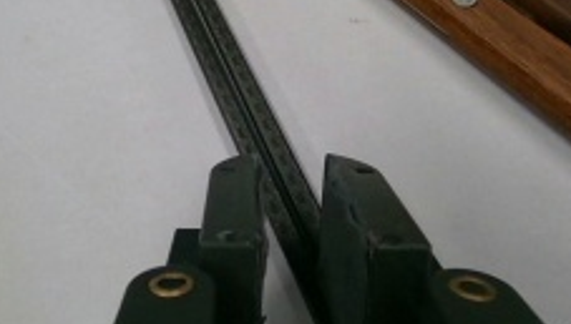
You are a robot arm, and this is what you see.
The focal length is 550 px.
The spot at pixel (451, 114) is at a depth of 13.3 centimeters.
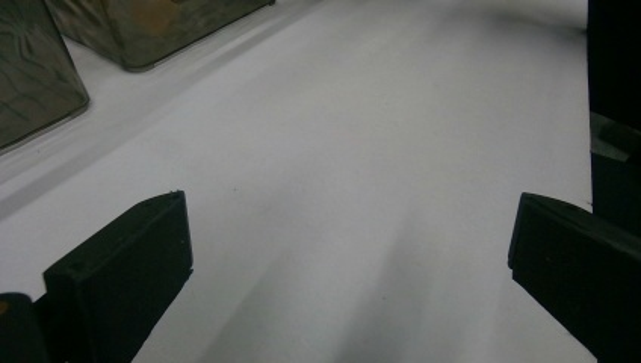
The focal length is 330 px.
The spot at pixel (581, 297) is at a depth of 6.6 centimeters.
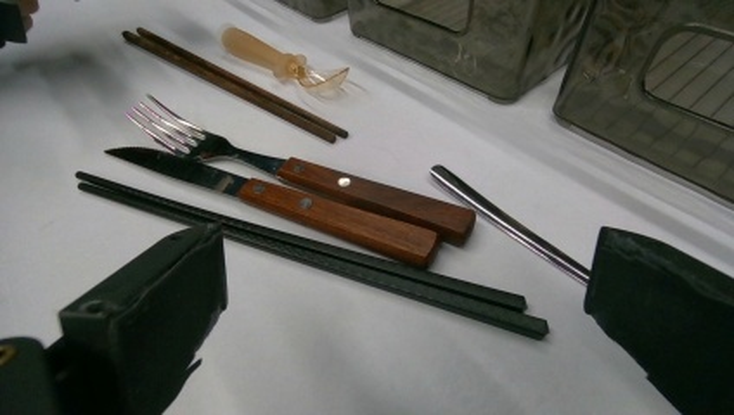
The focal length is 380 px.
The spot at pixel (566, 338) is at a depth of 13.1 centimeters.
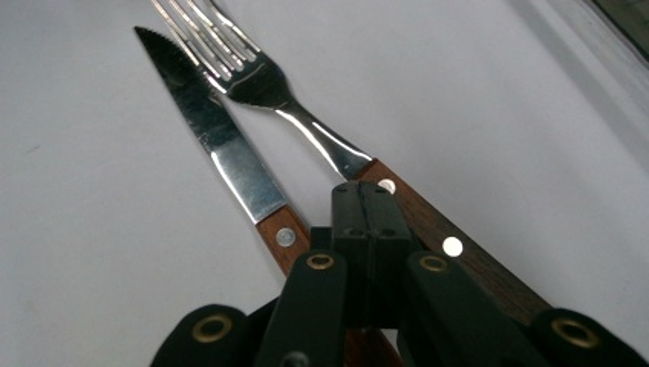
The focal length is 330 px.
The spot at pixel (311, 46) is at a depth of 13.8 centimeters.
